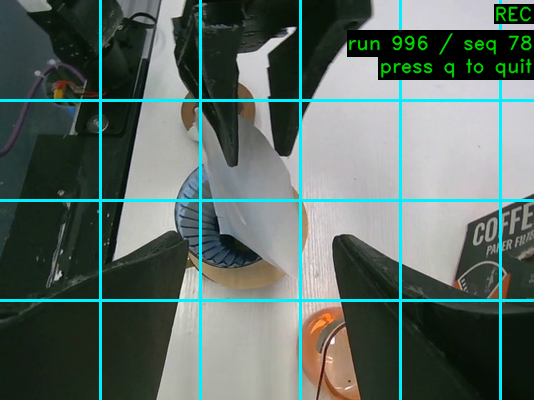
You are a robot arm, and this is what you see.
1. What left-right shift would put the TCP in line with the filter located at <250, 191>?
Left by 0.008 m
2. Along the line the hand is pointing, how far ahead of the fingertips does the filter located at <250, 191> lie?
0.069 m
